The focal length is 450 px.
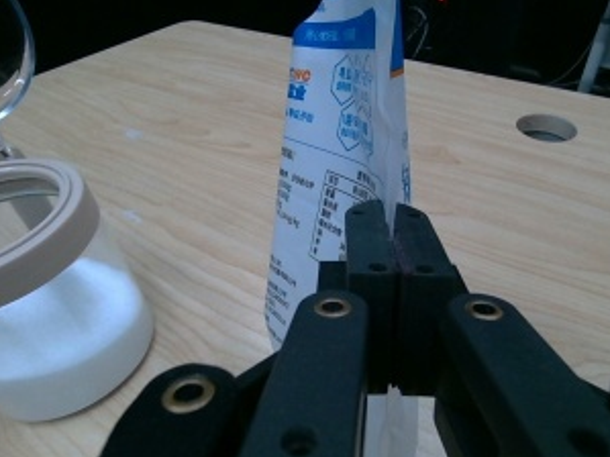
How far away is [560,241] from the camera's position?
26.0 cm

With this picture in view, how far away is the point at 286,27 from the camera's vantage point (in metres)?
1.527

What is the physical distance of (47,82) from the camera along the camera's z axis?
0.534 meters

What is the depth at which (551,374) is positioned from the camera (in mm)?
55

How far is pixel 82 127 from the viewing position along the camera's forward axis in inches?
17.27

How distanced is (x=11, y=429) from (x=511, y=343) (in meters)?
0.233

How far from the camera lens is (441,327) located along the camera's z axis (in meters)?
0.074

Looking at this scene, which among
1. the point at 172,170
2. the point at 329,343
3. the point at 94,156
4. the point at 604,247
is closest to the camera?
the point at 329,343

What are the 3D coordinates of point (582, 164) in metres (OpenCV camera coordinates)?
(0.210, -0.049, 0.316)

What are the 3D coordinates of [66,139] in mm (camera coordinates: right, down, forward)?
(-216, -81, 423)

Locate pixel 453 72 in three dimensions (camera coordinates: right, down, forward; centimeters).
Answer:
(15.9, -16.6, 45.7)

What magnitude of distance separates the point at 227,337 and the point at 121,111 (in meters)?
0.317

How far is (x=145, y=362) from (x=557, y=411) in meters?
0.216

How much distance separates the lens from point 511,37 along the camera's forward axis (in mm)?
1344

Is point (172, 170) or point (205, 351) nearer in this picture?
point (205, 351)

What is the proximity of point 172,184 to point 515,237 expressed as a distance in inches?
9.83

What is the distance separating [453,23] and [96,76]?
4.683 feet

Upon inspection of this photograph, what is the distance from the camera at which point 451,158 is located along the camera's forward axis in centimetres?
33.9

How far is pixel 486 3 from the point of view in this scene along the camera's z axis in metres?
1.397

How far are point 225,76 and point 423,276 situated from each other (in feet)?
1.555

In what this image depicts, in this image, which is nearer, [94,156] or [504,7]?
[94,156]

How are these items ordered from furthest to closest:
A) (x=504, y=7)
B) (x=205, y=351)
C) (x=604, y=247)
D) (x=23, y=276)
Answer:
(x=504, y=7)
(x=604, y=247)
(x=205, y=351)
(x=23, y=276)
